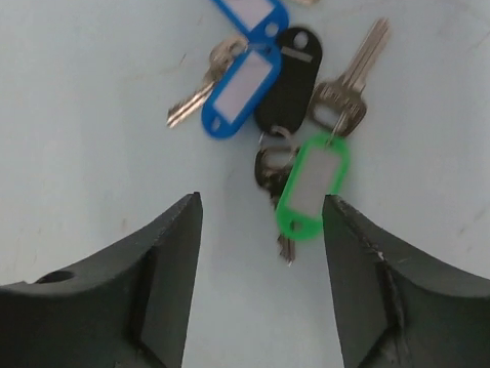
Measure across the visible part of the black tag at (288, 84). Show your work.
Actual size ≈ 4.9 cm
Endpoints: (273, 135), (305, 28)
Apparent size = √((305 − 273)² + (135 − 28)²) = 112 px
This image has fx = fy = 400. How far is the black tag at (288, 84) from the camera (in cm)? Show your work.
Distance from the camera = focal length × actual size / apparent size = 400 × 4.9 / 112 = 17.5 cm
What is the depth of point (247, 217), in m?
0.188
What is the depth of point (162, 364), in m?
0.100
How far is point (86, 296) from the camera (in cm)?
6.0
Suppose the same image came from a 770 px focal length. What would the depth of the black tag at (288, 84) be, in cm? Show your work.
Distance from the camera = focal length × actual size / apparent size = 770 × 4.9 / 112 = 33.7 cm
